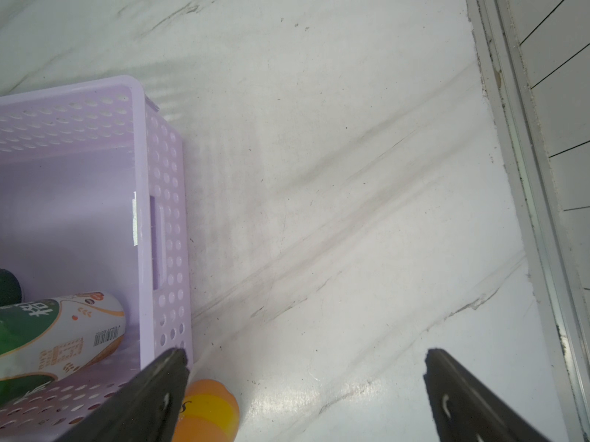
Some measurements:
1. Tell me if pixel 206,414 is farther away than pixel 569,213.
1: Yes 2: No
2
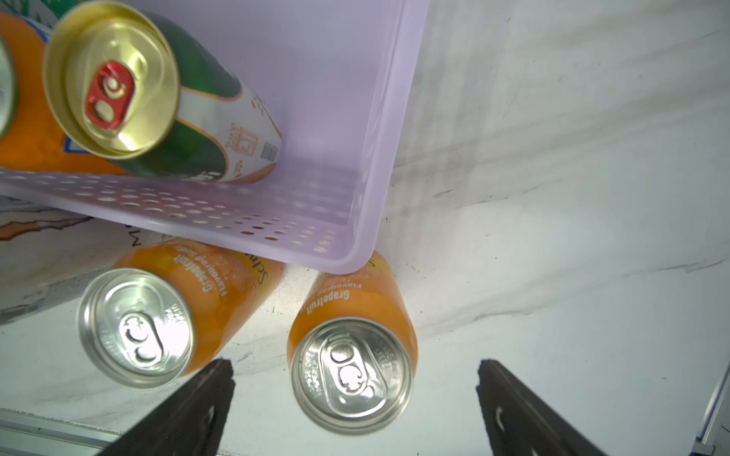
2. Tell me if pixel 633,419 is farther away than pixel 84,262.
1: Yes 2: No
1
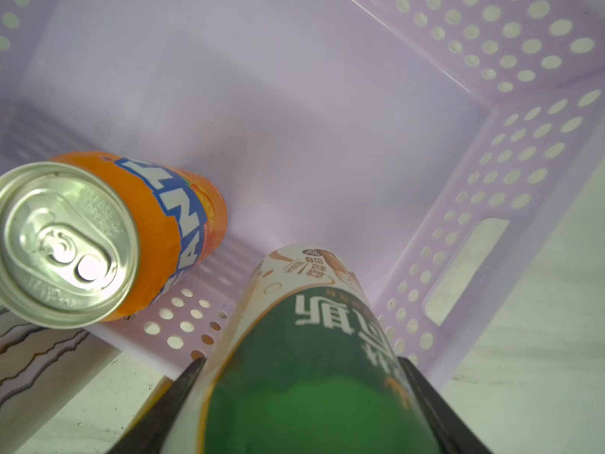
3. Tell me if pixel 192,192 is farther away than pixel 92,128.
1: No 2: Yes
1
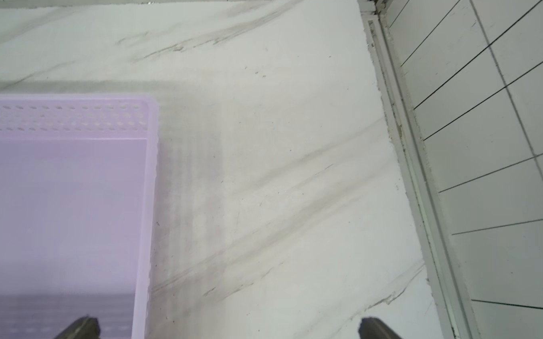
4. Tell me if pixel 384,189 is farther away than pixel 196,228.
1: Yes 2: No
1
